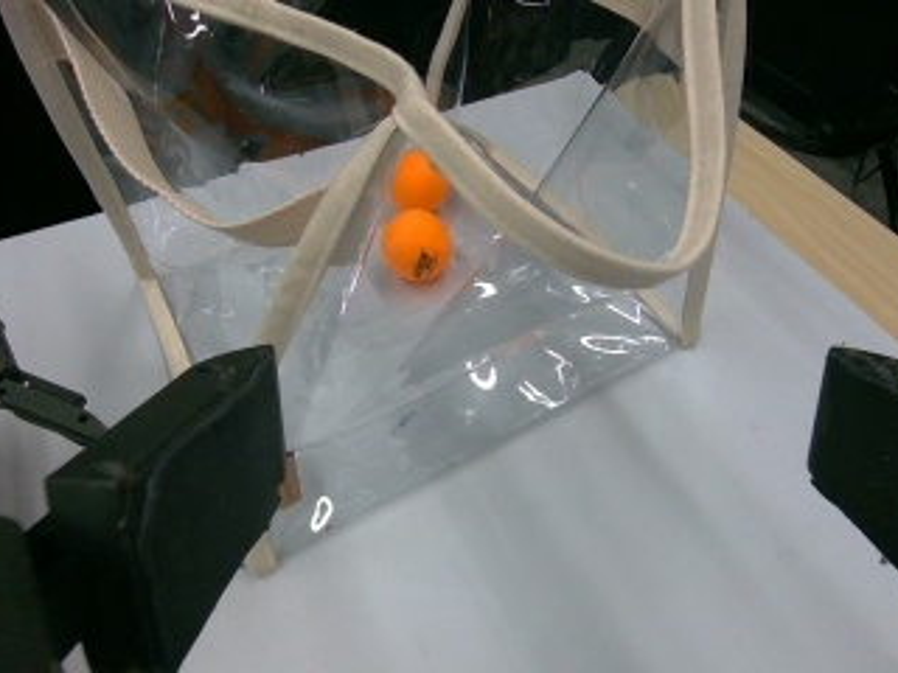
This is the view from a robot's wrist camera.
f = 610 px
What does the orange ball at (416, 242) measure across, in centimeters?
3.8 cm.
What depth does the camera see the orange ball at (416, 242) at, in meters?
0.341 m.
